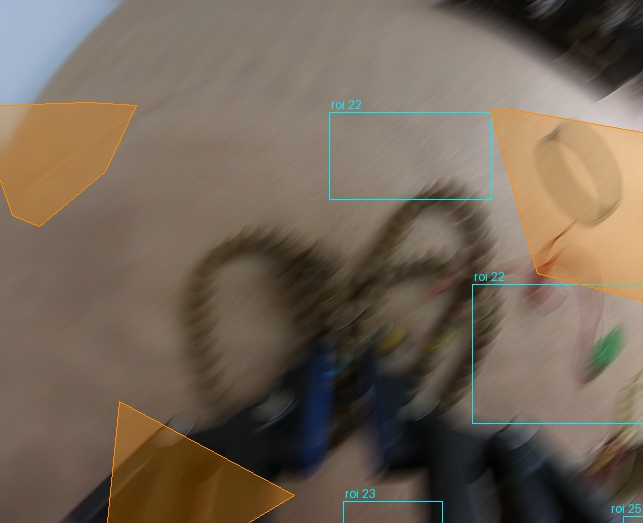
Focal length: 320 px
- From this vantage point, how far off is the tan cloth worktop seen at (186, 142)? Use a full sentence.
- The tan cloth worktop seen at (186, 142) sits 5.4 inches from the camera.
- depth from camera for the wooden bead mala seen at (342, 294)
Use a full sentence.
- The depth of the wooden bead mala seen at (342, 294) is 4.9 inches.
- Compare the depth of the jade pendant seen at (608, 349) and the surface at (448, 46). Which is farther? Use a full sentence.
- Seen from the camera, of the jade pendant seen at (608, 349) and the surface at (448, 46) the further one is the surface at (448, 46).
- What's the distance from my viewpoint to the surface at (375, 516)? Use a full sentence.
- Measured from the camera, the surface at (375, 516) is 4.0 inches away.
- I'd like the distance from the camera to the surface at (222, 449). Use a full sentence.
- The surface at (222, 449) appears at a camera distance of 2.4 inches.
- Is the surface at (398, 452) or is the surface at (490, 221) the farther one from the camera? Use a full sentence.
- Of the surface at (398, 452) and the surface at (490, 221), the more distant from the viewpoint is the surface at (490, 221).
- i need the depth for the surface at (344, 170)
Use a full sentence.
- The z-distance from the camera to the surface at (344, 170) is 5.5 inches.
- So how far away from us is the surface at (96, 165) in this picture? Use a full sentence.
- The camera is separated from the surface at (96, 165) by 5.2 inches.
